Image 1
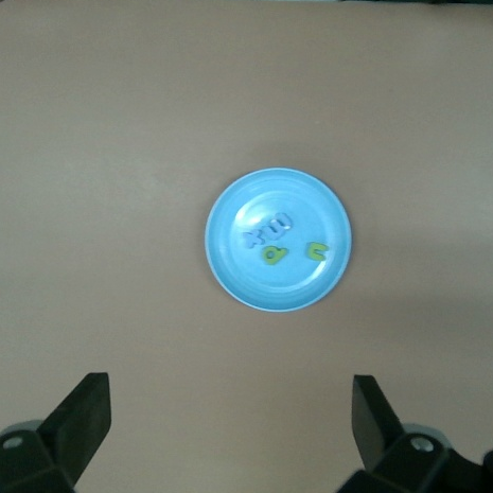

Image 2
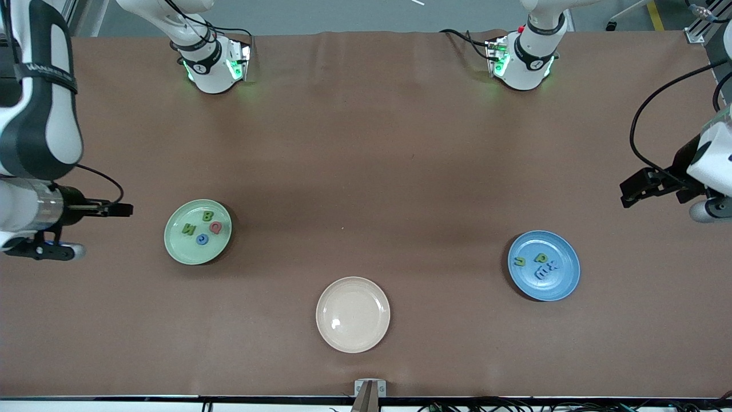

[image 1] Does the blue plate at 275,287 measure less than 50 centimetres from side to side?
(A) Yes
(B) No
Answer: (A)
